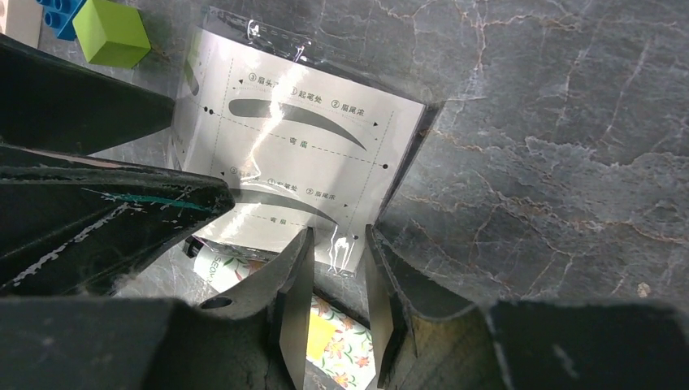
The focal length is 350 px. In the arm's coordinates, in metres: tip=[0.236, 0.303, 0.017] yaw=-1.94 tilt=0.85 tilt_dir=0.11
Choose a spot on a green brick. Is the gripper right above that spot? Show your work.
Green brick: pixel (108, 26)
Spot straight below the gripper: (345, 232)
Error right in the picture ≈ -0.130 m
Error up in the picture ≈ 0.098 m
Picture right, in the arm's axes = (cos(yaw), sin(yaw)) = (cos(-1.94), sin(-1.94)) = (-0.361, -0.933)
Picture up, in the arm's axes = (-sin(yaw), cos(yaw)) = (0.933, -0.361)
Move = error right × picture right + error up × picture up = -0.130 × (-0.361, -0.933) + 0.098 × (0.933, -0.361) = (0.138, 0.086) m
New position = tip + move = (0.236, 0.303) + (0.138, 0.086) = (0.374, 0.389) m
Length of the move = √(0.138² + 0.086²) = 0.163 m
Lined up (within 0.02 m)? 0.163 ≥ 0.02, so no
